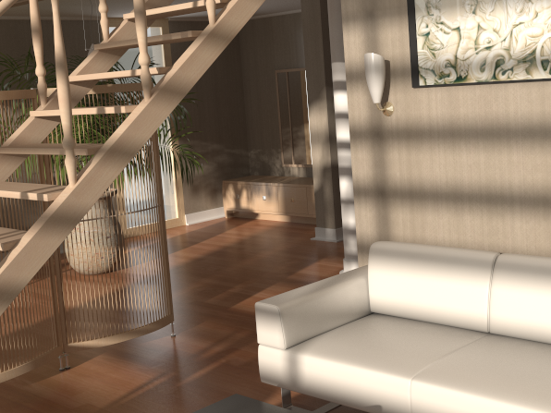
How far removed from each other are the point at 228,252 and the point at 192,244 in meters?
0.70

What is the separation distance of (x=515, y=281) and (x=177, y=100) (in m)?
1.75

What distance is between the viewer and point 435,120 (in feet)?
14.1

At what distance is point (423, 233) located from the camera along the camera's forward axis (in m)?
4.48

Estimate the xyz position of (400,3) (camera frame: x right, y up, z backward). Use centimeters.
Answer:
(67, 110, -433)

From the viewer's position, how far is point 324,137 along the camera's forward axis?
7.94m

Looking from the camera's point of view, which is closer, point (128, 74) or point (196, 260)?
point (128, 74)

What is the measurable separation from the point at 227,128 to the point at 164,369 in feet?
18.4

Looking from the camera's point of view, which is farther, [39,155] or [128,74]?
[39,155]

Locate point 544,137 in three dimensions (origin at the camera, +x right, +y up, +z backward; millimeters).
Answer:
(1297, 332, -3865)

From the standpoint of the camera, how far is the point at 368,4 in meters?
4.49

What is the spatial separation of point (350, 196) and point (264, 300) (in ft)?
9.09

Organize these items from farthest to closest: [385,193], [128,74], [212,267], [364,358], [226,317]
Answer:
[212,267], [226,317], [385,193], [128,74], [364,358]

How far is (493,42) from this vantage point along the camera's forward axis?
3961 mm

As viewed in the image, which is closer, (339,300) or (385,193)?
(339,300)

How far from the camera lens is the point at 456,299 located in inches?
149

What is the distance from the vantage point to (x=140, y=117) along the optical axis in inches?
146

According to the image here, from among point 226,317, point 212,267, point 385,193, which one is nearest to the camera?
point 385,193

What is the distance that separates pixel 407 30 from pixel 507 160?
0.90 m

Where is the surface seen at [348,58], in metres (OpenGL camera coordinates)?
(0.42, 0.85, -4.65)

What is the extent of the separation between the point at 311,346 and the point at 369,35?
1.80 meters

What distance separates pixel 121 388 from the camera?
4.56 metres

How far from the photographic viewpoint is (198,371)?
15.4ft
